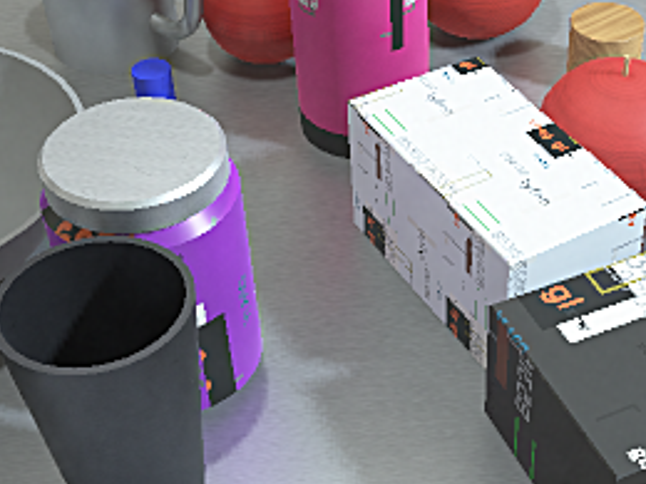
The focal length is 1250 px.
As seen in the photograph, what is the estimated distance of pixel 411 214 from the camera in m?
0.545

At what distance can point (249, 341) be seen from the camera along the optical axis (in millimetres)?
523

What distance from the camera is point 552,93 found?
0.581 meters

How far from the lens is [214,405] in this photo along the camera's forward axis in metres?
0.531

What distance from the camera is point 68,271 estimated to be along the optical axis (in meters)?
0.454
